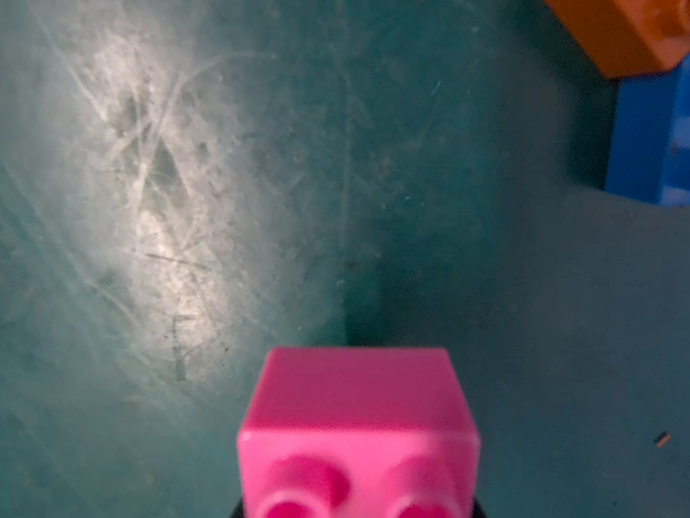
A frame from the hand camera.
Q1. Depth estimate for pixel x=91, y=495, please. Report lengths in meters.
A1. 0.127

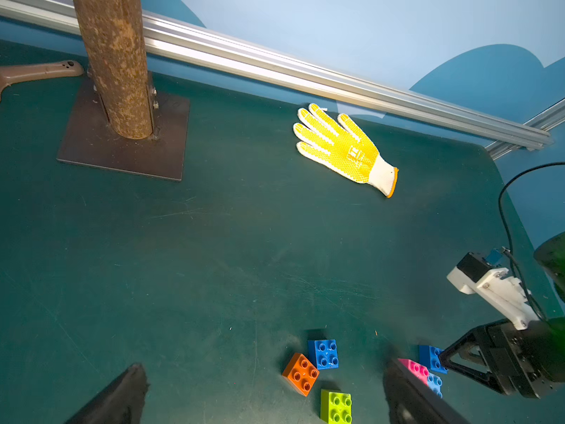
Q2. Depth estimate for pixel x=438, y=249, please. Report lengths in meters.
A2. 0.468

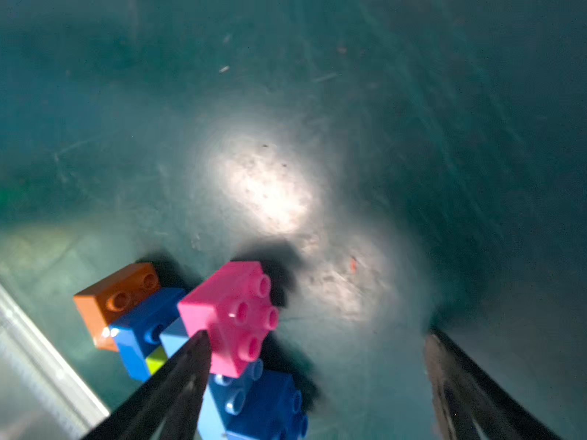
Q3. Depth estimate for pixel x=386, y=217, please. Report lengths in meters.
A3. 0.088

